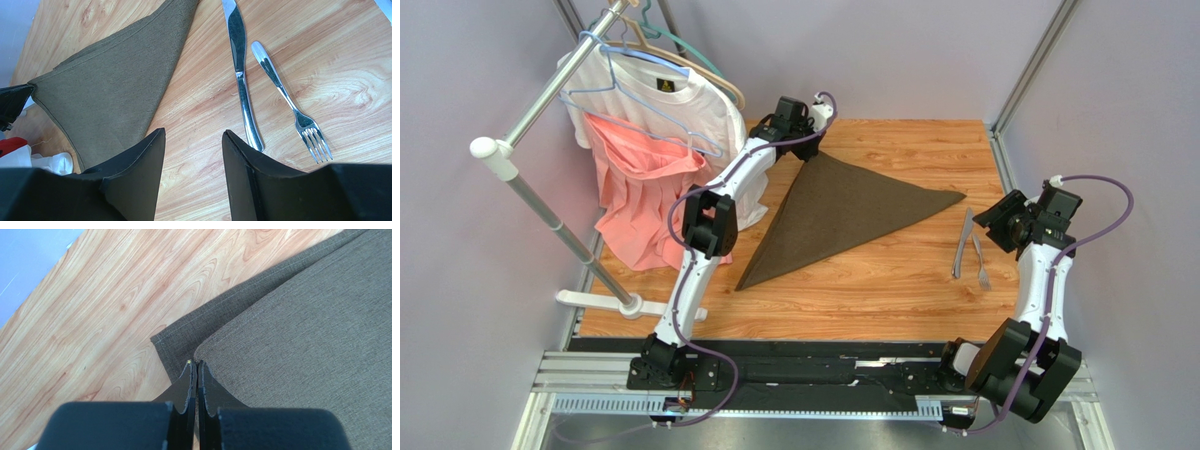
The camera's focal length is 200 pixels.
### What is the lateral distance, with direction, from the gripper tips to the napkin at (110, 91)?
Left 6.9 in.

### remaining TCP advance to the knife at (241, 83)?
Roughly 4.6 in.

### How much further along its pointing direction must the tool tip go to reach the level of the napkin at (110, 91)?
Roughly 8.3 in.

### Do I correct left or right to get aligned with the knife at (241, 83)?
Right.

